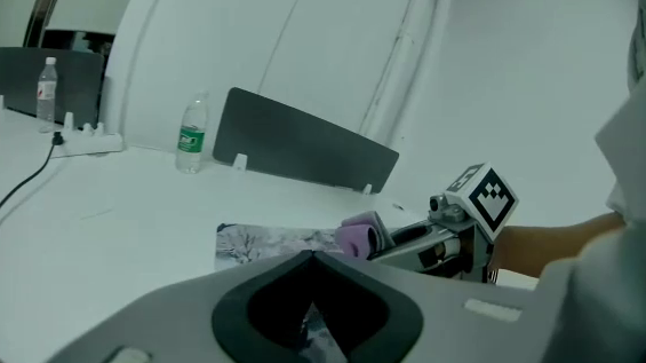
### How far back from the lens is the cloth near (357,234), in cm? A rough figure will do. Say it as you would aloud.
eighteen centimetres

### the depth at the dark divider panel near (309,143), in cm? A rough figure will do. Say it as you would aloud.
sixty-two centimetres

### What's the minimum gripper opening that fits around the dark divider panel near (309,143), in cm? A rough figure will do. Say it as you would aloud.
twenty-four centimetres

